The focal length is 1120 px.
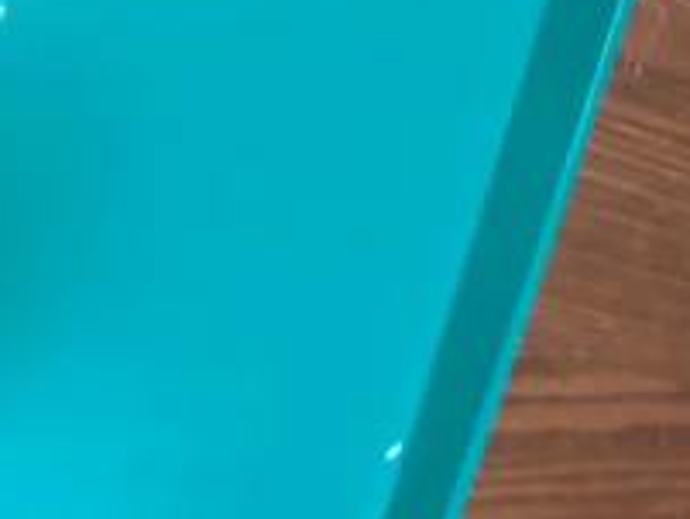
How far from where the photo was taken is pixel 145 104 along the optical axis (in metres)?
0.259

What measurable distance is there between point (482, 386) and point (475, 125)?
0.240 feet

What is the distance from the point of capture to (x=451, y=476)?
32.8 centimetres

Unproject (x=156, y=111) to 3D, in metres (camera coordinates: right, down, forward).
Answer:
(-0.045, -0.035, 0.260)

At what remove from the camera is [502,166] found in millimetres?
315

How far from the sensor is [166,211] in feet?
0.886

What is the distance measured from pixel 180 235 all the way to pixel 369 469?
0.098m

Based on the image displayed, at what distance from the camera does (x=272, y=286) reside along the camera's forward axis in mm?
292

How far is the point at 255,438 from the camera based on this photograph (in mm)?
304

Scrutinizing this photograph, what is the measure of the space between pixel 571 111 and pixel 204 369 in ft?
0.389

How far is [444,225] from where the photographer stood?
31.3 centimetres

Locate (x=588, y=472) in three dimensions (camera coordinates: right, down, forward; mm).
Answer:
(78, 70, 379)

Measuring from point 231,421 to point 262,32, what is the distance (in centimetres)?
10.2

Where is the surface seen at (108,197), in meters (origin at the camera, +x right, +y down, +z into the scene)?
(-0.057, -0.015, 0.261)

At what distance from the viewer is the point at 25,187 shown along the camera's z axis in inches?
9.83

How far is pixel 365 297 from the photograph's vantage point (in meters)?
0.308
